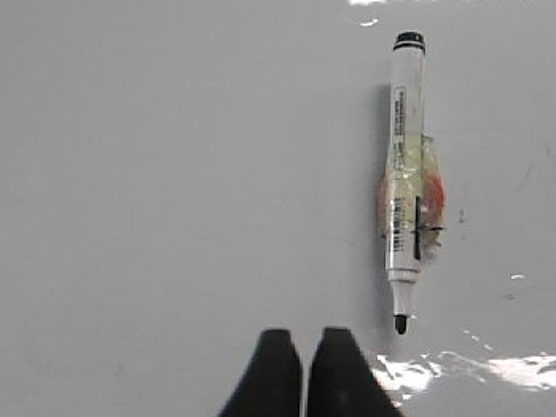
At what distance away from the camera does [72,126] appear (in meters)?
0.372

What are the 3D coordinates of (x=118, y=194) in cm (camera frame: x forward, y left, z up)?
(36.2, 7.3, 0.6)

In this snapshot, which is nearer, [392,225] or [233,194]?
[392,225]

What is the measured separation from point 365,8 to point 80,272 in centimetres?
18.7

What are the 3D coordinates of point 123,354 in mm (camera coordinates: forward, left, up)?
(341, 65, -62)

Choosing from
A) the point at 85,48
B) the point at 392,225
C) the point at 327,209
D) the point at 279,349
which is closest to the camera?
the point at 279,349

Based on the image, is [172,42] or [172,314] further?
[172,42]

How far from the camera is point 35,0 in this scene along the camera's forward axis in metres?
0.392

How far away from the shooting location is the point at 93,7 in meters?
0.390

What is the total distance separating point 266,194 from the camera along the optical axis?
0.362 m

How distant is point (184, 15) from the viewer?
0.389 metres

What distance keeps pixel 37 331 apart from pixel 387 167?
167 millimetres

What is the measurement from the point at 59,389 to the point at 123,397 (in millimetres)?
27

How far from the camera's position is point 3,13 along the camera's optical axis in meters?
0.390

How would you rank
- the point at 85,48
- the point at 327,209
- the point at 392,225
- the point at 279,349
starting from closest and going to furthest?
the point at 279,349, the point at 392,225, the point at 327,209, the point at 85,48

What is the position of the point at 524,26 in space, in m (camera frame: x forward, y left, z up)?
(0.385, -0.124, 0.091)

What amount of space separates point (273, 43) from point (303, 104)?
36mm

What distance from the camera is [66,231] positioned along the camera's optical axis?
0.357m

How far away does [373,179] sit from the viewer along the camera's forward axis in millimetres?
364

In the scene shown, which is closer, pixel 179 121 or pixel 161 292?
pixel 161 292

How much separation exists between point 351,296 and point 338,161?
0.209ft

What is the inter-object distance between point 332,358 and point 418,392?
0.246 meters

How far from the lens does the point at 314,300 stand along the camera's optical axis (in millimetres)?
348
